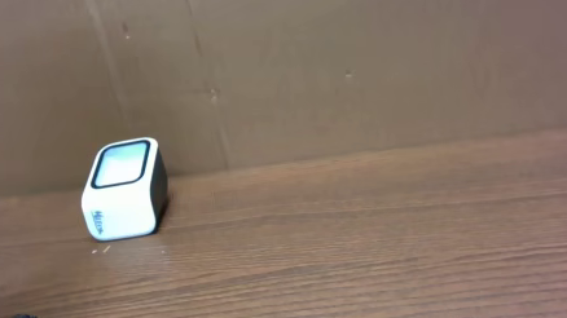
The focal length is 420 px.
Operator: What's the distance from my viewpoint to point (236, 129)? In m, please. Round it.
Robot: 0.63 m from the camera.
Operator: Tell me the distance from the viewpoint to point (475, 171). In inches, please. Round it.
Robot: Close to 20 in.
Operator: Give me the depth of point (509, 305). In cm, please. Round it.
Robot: That's 32 cm.
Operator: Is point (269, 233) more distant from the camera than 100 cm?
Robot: No
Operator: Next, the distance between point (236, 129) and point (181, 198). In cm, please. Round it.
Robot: Estimated: 13 cm.
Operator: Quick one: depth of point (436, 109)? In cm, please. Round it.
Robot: It's 59 cm away.
